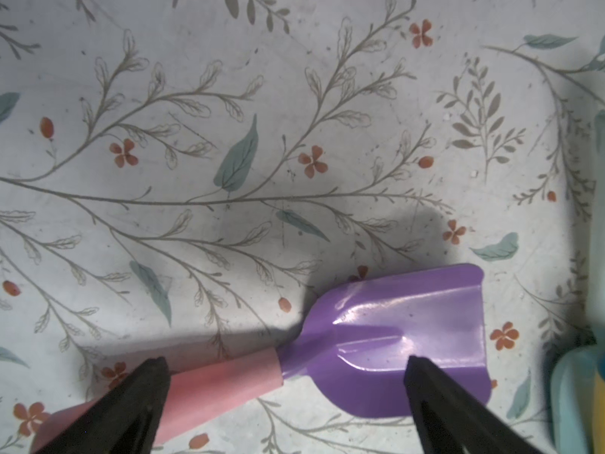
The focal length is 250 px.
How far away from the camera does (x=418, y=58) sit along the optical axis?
0.127m

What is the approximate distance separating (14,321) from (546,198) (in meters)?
0.275

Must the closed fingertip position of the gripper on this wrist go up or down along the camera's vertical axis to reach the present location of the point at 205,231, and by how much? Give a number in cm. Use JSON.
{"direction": "up", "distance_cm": 4.8}

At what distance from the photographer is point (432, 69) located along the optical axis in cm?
12.9

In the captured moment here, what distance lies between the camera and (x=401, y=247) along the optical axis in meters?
0.137

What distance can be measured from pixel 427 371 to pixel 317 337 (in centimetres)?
5.7

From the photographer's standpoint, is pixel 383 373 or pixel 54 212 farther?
pixel 383 373

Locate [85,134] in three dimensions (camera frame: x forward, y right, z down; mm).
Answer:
(105, -97, -39)

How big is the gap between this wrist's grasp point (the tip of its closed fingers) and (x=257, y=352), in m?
0.037

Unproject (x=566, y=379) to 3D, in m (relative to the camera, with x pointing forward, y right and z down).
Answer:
(0.152, 0.145, 0.078)

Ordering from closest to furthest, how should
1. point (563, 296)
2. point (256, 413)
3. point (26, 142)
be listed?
1. point (26, 142)
2. point (256, 413)
3. point (563, 296)

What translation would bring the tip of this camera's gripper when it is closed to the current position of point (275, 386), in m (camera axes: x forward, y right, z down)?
(0.027, -0.006, 0.022)

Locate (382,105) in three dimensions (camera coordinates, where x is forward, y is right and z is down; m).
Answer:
(0.127, 0.038, -0.055)

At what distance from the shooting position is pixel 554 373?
0.509 feet

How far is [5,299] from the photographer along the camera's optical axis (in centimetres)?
10.7

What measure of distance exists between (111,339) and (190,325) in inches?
1.50

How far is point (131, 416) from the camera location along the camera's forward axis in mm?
71

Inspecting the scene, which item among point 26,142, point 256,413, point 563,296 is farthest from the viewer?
point 563,296

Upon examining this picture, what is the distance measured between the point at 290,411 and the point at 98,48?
0.188 meters

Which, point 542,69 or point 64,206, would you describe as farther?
point 542,69

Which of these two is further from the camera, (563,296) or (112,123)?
(563,296)

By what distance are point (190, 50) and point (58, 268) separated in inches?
4.39

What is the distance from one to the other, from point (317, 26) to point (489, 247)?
0.137 m

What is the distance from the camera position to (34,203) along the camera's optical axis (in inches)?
4.11

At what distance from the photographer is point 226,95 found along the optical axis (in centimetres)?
11.4

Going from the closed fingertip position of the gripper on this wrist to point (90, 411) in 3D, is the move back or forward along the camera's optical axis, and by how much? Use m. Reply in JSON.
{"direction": "back", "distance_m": 0.032}

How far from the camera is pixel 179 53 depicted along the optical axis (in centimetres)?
10.8
